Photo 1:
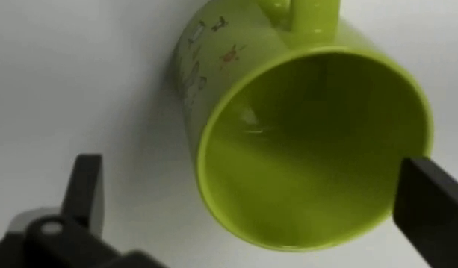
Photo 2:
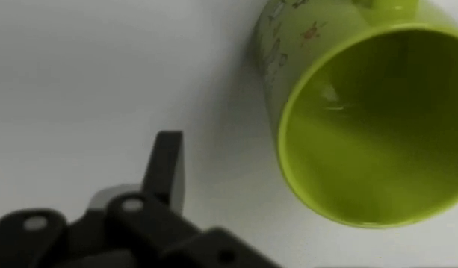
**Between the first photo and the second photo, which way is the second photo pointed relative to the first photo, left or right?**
Left.

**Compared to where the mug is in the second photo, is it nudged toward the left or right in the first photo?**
Left.

